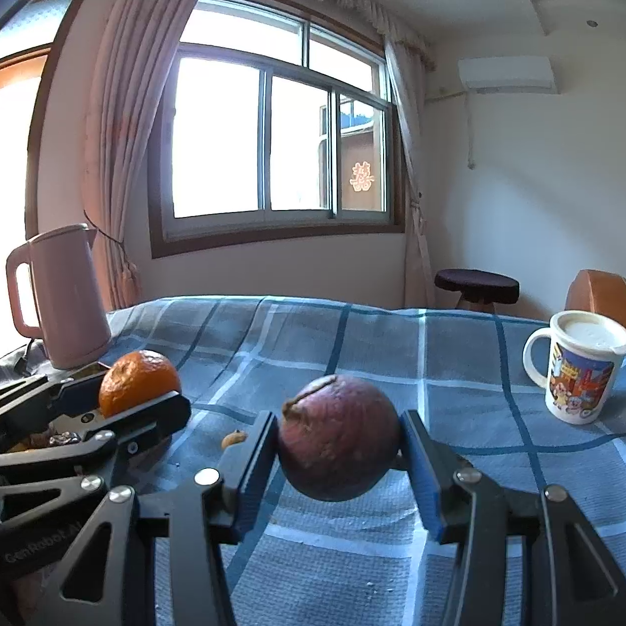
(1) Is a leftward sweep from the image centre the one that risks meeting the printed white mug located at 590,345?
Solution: No.
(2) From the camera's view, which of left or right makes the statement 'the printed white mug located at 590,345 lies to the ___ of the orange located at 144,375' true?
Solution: Right.
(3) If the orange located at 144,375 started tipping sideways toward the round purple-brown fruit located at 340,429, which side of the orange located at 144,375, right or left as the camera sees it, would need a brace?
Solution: Right.
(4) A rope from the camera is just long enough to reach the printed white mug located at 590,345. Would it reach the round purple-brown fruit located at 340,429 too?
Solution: Yes.
